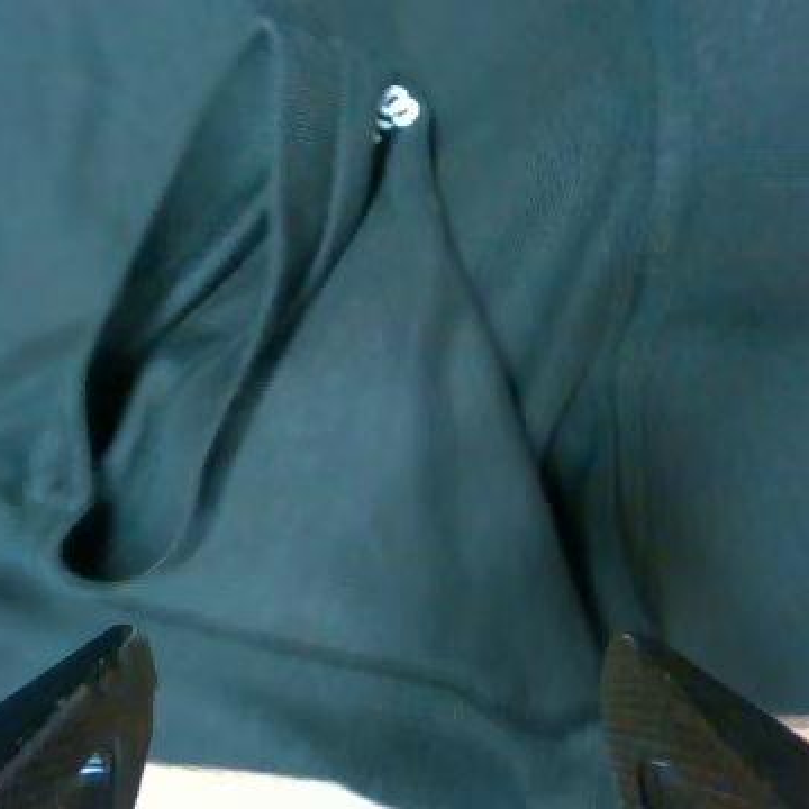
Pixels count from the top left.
How far away from the fingertips is the garment at <239, 371>? Round it. 10 cm
